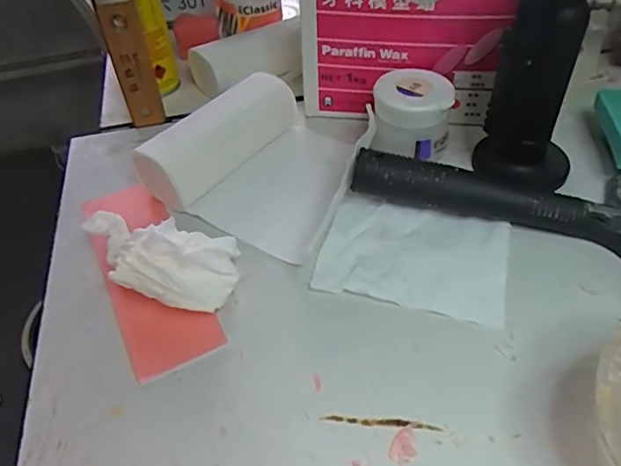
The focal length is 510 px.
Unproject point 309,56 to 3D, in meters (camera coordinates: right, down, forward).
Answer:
(-0.001, -0.121, 0.351)

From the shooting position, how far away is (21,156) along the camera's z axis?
137.0 centimetres

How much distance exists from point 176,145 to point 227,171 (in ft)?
0.12

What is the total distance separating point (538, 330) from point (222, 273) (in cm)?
16.4

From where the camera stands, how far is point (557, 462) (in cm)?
21.3

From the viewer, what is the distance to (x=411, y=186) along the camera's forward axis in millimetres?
294

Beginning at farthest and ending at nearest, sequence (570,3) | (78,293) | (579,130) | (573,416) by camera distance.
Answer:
1. (579,130)
2. (78,293)
3. (570,3)
4. (573,416)

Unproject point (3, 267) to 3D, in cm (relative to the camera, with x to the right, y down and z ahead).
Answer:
(-83.8, 9.5, 139.6)

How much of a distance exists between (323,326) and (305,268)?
0.126ft

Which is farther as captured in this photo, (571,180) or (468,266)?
(571,180)

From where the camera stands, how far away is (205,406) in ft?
0.78

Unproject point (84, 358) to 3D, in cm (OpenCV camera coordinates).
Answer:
(-11.4, 6.3, 25.6)

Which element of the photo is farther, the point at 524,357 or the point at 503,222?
the point at 503,222

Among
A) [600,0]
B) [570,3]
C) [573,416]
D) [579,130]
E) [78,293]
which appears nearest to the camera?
[573,416]

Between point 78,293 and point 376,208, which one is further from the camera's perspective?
point 376,208

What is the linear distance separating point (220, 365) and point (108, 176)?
0.17 m

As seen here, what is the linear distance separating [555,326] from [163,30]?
32.5 cm

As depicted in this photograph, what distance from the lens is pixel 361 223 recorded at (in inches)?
12.16

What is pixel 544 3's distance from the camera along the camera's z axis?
246mm

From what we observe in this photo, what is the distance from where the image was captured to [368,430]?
0.23 m

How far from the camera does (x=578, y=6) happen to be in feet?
0.83

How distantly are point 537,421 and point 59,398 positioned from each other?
21.9 centimetres

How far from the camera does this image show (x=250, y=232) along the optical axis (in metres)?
0.31
